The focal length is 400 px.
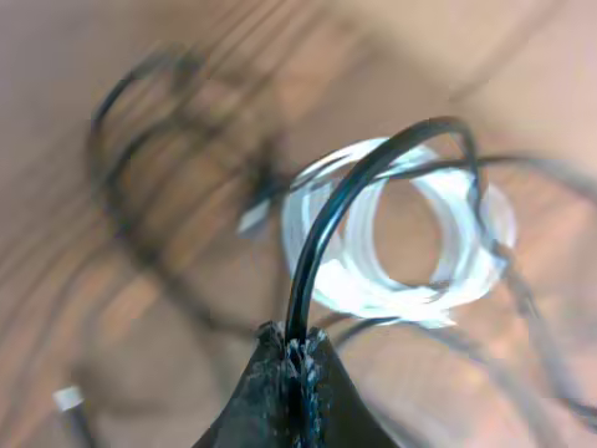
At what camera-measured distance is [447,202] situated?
26.7cm

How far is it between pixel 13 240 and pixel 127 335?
85mm

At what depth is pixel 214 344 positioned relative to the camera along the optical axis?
0.724 ft

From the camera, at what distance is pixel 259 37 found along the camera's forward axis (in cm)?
28.6

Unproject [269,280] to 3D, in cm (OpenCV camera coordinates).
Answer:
(-1.7, 3.3, 23.5)

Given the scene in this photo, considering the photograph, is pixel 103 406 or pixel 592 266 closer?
pixel 103 406

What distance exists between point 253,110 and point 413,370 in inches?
7.46

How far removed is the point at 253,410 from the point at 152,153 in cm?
21.5

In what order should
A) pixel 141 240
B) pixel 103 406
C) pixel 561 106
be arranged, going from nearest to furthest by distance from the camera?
pixel 103 406 < pixel 141 240 < pixel 561 106

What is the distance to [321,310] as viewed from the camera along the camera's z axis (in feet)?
0.768

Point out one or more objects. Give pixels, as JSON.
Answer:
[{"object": "black cable", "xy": [330, 220]}, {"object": "white cable", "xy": [377, 294]}]

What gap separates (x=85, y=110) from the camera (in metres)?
0.250

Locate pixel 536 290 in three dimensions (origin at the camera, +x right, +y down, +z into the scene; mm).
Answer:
(151, 42, 259)

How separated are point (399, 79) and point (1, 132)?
265 millimetres

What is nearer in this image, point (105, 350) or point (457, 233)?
point (105, 350)

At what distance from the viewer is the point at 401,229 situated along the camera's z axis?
0.257 m

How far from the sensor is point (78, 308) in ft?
0.707

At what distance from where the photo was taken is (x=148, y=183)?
242 millimetres
